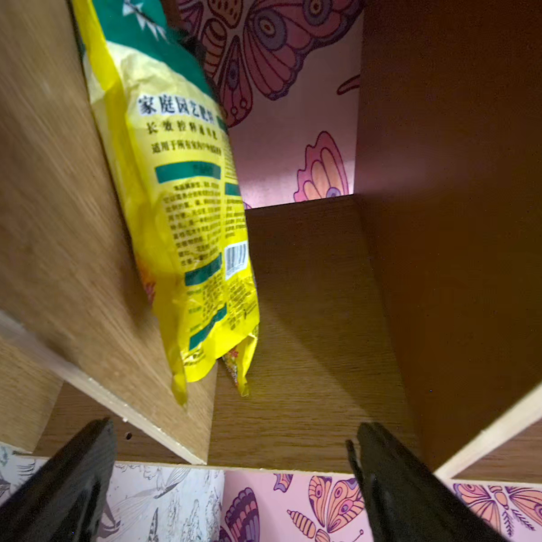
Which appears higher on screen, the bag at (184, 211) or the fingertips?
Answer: the bag at (184, 211)
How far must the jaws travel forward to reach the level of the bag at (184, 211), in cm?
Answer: 5.4 cm
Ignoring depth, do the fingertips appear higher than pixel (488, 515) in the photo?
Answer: yes
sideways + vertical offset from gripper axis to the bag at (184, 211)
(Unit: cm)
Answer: left 2.1 cm, up 5.2 cm
